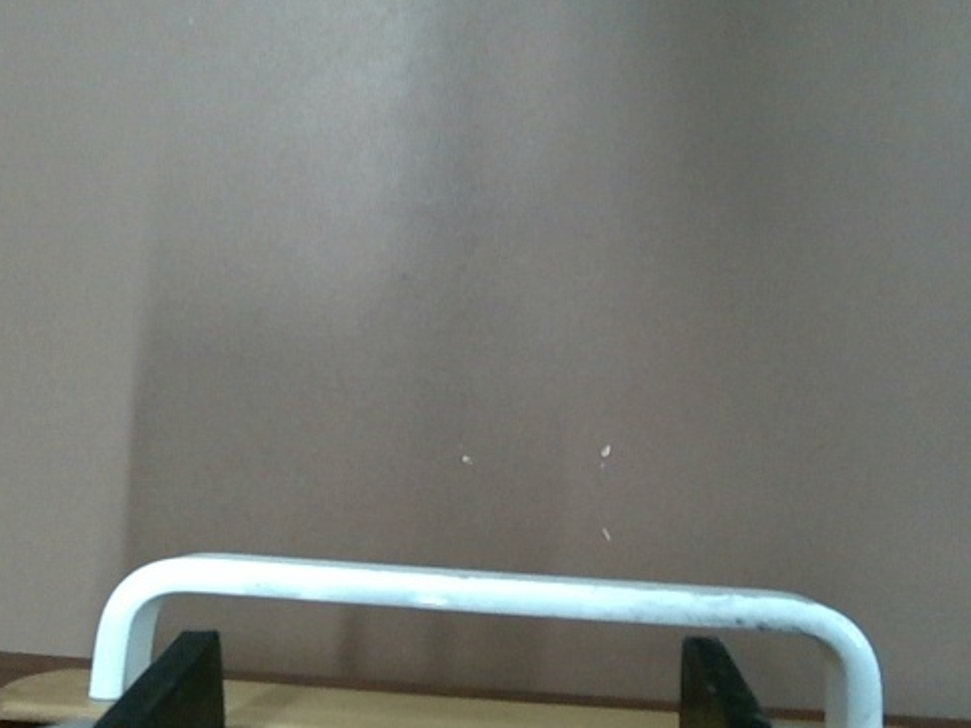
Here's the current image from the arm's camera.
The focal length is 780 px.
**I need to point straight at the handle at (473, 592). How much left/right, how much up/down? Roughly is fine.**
Right 0 centimetres, then up 2 centimetres

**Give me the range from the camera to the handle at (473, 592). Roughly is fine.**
Around 16 centimetres

